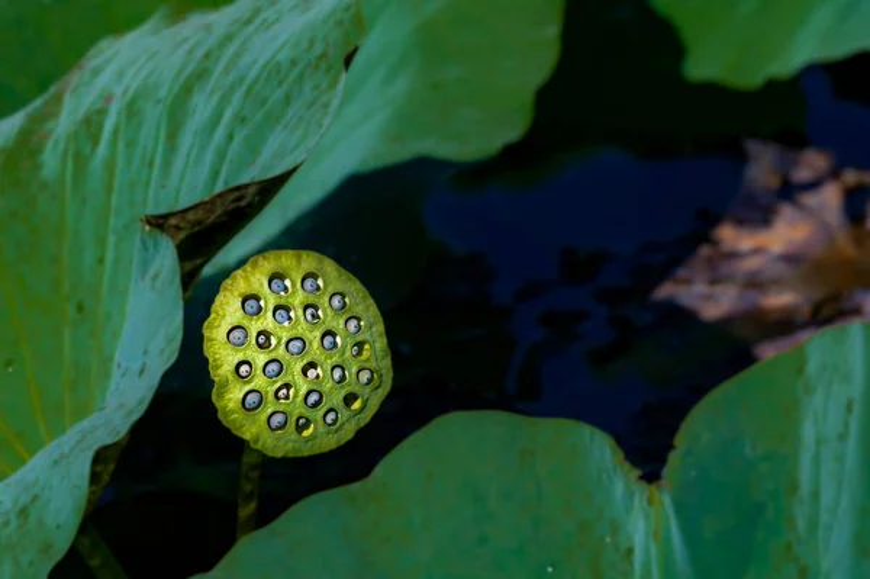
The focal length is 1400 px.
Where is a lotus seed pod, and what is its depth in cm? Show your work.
Position in the image: (296, 354)
Endpoints: (279, 251), (312, 453)
Size in the image = sqrt((312 - 279)^2 + (453 - 251)^2) = 205 px
True size ≈ 10.0 cm
Depth = focal length * true size / size in the image = 1400 * 10.0 / 205 = 68.3 cm
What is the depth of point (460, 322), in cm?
99.9
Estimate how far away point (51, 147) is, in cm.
77.7
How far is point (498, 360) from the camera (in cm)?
99.4
